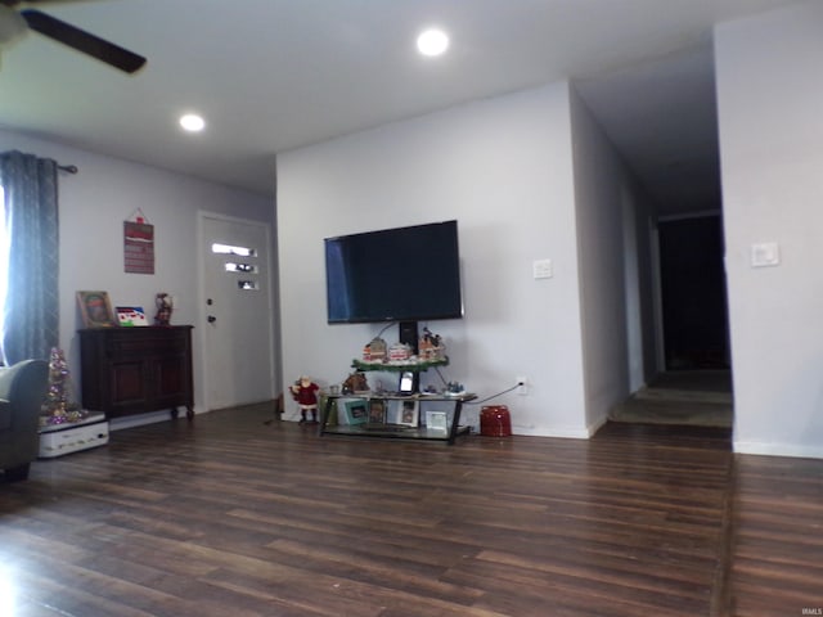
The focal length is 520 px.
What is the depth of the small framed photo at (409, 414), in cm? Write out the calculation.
Opposite edges: (408, 401), (408, 426)
True span ≈ 18.8 cm
Apparent span = 426 - 401 = 25 px
Depth = focal length · true span / apparent span = 520 · 18.8 / 25 = 391.0 cm
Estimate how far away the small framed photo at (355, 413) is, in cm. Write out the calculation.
Opposite edges: (355, 398), (355, 424)
True span ≈ 20.7 cm
Apparent span = 424 - 398 = 26 px
Depth = focal length · true span / apparent span = 520 · 20.7 / 26 = 414.0 cm
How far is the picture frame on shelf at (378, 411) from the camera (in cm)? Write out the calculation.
Opposite edges: (377, 398), (377, 424)
True span ≈ 19.8 cm
Apparent span = 424 - 398 = 26 px
Depth = focal length · true span / apparent span = 520 · 19.8 / 26 = 396.0 cm
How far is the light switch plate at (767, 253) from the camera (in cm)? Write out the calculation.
Opposite edges: (750, 254), (779, 255)
True span ≈ 15.9 cm
Apparent span = √((779 - 750)² + (255 - 254)²) = 29 px
Depth = focal length · true span / apparent span = 520 · 15.9 / 29 = 285.1 cm
